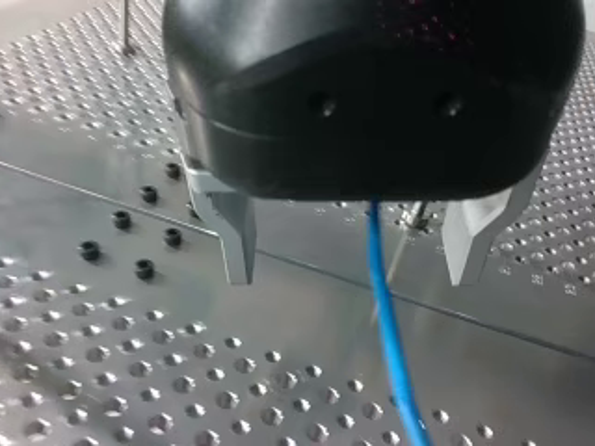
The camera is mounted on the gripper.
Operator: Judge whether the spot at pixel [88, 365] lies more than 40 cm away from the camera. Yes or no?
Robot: No
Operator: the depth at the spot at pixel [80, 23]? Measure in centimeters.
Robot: 53.3 cm.
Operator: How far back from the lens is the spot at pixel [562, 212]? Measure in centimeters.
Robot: It's about 41.4 cm away.
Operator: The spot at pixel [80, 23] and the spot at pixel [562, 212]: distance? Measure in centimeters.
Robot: Roughly 44.8 cm.
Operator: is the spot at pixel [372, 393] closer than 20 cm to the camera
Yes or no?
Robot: No
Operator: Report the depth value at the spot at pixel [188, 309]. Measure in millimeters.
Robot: That's 277 mm.
